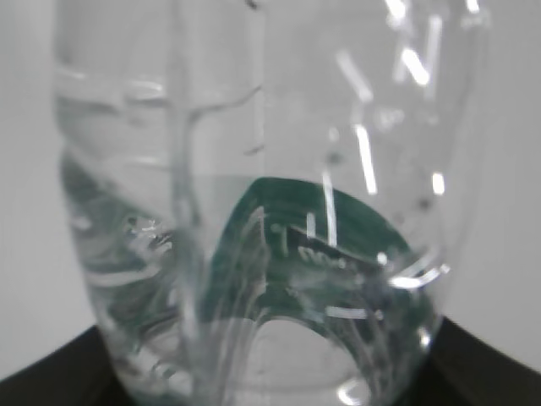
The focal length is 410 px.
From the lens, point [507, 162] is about 21.6 cm away.
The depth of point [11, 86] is 22.9 cm.
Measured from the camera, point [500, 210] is 21.7 cm away.
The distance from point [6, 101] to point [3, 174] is 4.0 cm.
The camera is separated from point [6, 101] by 22.8 cm.
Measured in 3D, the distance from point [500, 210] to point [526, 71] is 7.2 cm.
